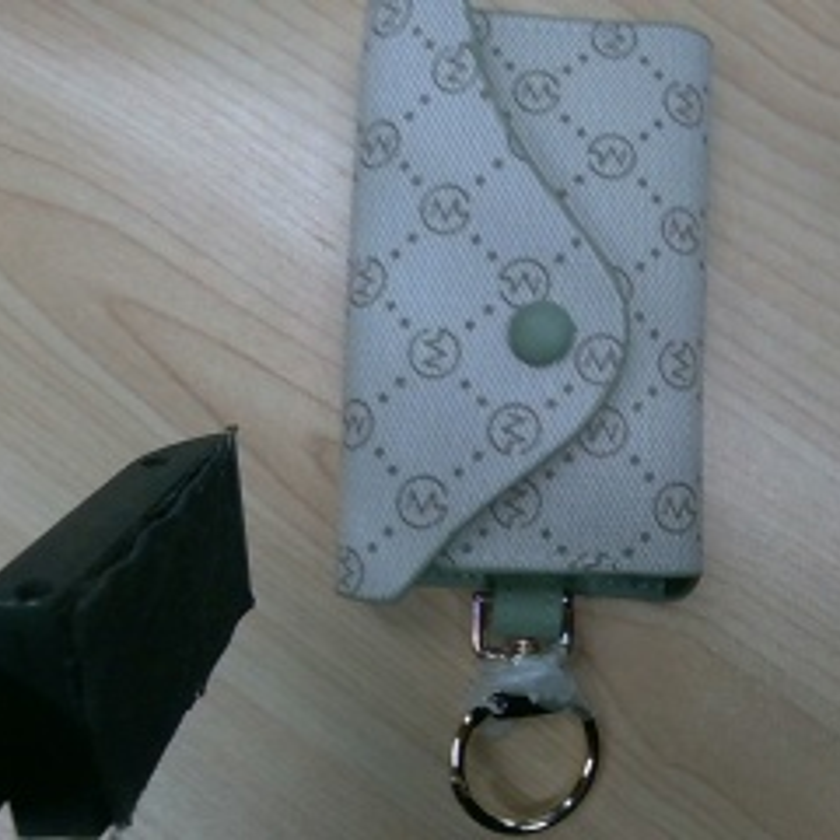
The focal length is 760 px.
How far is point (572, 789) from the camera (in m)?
0.14
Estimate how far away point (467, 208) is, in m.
0.12
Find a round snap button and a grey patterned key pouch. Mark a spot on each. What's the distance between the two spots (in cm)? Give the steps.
Round snap button: pixel (540, 327), depth: about 12.2 cm
Grey patterned key pouch: pixel (526, 404), depth: about 12.2 cm
Gap in the image plane: about 1.3 cm
Depth gap = 12.2 - 12.2 = 0.0 cm
Total distance = sqrt(gap in the image plane^2 + depth gap^2) = sqrt(1.3^2 + 0.0^2) = 1.3 cm
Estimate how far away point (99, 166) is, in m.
0.15
